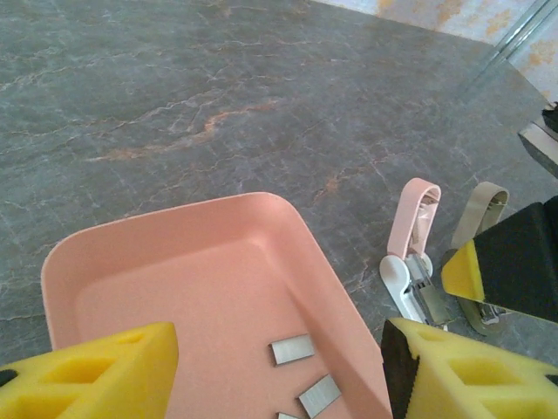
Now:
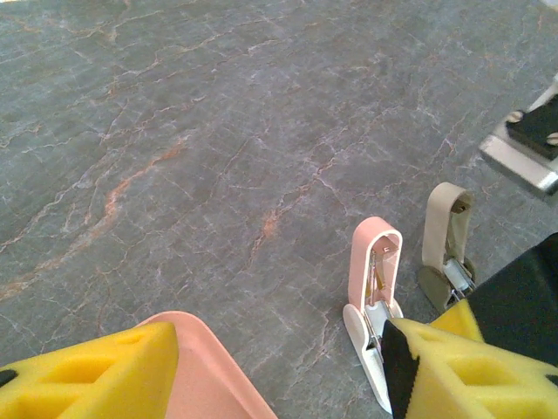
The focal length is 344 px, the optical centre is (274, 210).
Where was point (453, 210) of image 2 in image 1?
[491, 201]
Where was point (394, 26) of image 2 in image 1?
[444, 86]
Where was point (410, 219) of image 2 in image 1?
[439, 220]
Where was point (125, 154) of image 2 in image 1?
[226, 95]
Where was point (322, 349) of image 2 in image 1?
[360, 284]
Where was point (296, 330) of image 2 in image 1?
[342, 264]
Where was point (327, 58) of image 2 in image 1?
[390, 88]
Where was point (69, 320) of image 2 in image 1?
[164, 193]
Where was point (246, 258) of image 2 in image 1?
[310, 200]
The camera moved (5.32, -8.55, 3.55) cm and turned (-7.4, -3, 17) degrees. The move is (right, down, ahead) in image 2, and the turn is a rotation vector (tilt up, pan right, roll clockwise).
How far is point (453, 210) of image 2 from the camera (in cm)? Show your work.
In image 1: (491, 201)
Lens distortion: small
Corrected for the turn = (491, 201) rotated by (7.4, 3, -17) degrees = (503, 86)
Disparity in y = 86 - 210 = -124 px
Pixels from centre = 86 - 210 = -124 px
Depth = (focal length * move down - pixels from centre * move ahead) / disparity = (344 * (-8.55) - (-124) * 3.55) / (-124) = (-2941.2 - (-440.2)) / (-124) = -2501 / (-124) = 20.2 cm
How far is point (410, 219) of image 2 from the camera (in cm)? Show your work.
In image 1: (439, 220)
Lens distortion: small
Corrected for the turn = (439, 220) rotated by (7.4, 3, -17) degrees = (453, 122)
Disparity in y = 122 - 219 = -97 px
Pixels from centre = 122 - 210 = -88 px
Depth = (focal length * move down - pixels from centre * move ahead) / disparity = (344 * (-8.55) - (-88) * 3.55) / (-97) = (-2941.2 - (-312.4)) / (-97) = -2628.8 / (-97) = 27.1 cm
